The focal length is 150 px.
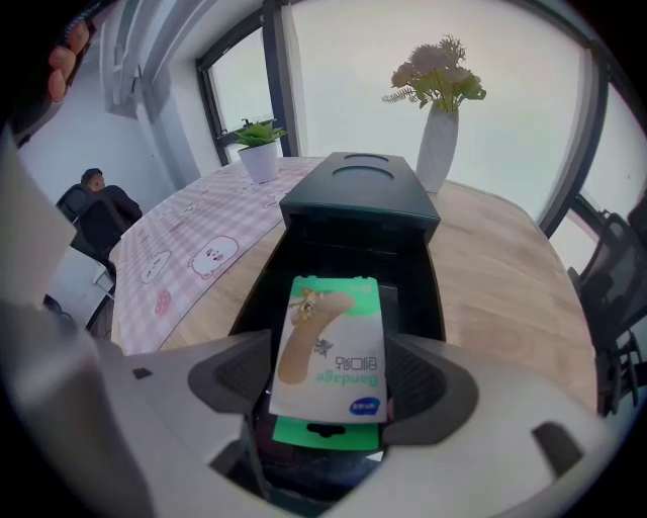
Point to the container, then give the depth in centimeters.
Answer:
(360, 198), 13.7 centimeters

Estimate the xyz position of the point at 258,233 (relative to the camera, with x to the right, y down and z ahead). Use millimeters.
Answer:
(-107, -39, 226)

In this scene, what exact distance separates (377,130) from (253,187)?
760 millimetres

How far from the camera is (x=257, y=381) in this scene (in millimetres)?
67

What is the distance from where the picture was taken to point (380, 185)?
15.8 centimetres

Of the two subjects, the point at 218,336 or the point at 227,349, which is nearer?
the point at 227,349

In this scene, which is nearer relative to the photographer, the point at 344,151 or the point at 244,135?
the point at 244,135

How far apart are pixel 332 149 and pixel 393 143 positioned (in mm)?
393

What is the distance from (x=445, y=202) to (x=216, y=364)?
402 millimetres

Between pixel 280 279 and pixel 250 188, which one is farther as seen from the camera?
pixel 250 188

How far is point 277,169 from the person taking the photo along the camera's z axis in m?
0.391

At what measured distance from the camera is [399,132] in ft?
2.034

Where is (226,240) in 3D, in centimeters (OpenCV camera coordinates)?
(-16.1, -2.9, 22.0)

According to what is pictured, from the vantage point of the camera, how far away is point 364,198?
0.447ft

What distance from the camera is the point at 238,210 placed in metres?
0.285

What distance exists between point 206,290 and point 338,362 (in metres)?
0.174

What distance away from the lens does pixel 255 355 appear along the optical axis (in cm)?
6.8

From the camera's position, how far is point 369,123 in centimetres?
66.2
